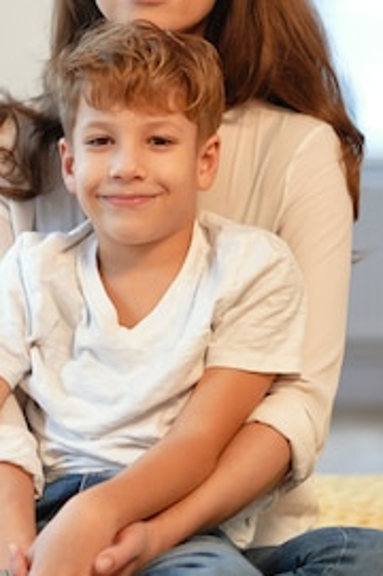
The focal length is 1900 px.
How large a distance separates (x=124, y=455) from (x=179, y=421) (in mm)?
58

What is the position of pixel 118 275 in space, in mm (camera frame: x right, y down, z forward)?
(-65, -11, 1677)

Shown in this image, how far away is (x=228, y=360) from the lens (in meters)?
1.62

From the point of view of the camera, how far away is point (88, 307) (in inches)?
65.1

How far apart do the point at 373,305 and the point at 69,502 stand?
415cm

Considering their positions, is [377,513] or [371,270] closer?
[377,513]

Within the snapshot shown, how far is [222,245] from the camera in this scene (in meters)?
1.67

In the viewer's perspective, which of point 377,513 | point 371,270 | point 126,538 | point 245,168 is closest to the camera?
point 126,538

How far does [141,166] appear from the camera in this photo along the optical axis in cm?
161

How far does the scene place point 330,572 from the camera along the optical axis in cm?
160

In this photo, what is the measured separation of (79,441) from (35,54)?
2.41m

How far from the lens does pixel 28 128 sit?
74.1 inches

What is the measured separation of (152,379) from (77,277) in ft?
0.44

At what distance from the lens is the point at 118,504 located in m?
1.50

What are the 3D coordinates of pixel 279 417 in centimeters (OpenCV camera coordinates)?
(8, 11, 165)

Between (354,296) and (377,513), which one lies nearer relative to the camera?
(377,513)

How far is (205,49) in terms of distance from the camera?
1697mm

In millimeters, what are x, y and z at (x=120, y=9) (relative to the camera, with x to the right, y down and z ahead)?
(-69, -271, 1835)

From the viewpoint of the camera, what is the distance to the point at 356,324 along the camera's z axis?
5.61 metres

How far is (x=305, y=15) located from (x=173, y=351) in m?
0.47

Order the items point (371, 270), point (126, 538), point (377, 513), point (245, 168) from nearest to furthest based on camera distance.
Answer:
point (126, 538) → point (245, 168) → point (377, 513) → point (371, 270)

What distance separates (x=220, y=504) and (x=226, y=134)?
45 cm

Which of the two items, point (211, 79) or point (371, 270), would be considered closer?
point (211, 79)
